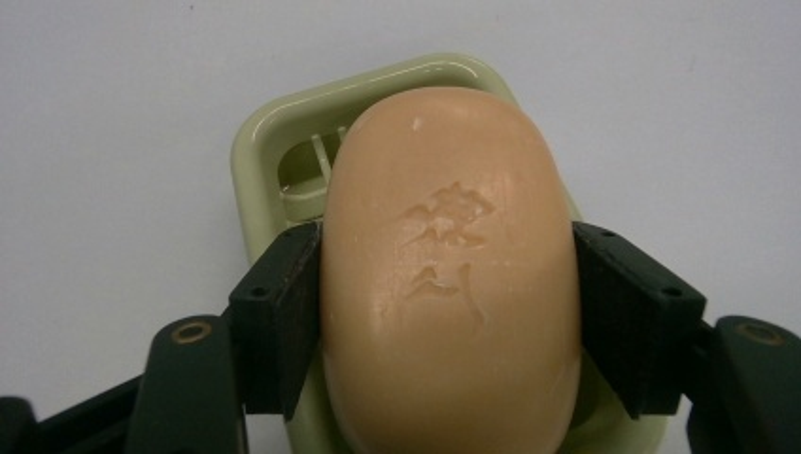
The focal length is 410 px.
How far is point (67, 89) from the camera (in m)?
0.165
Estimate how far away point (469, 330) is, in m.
0.072
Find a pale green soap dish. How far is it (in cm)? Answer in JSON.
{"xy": [289, 135], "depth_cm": 12.3}
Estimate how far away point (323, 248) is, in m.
0.084
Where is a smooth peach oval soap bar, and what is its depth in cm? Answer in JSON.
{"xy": [448, 279], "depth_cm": 7.4}
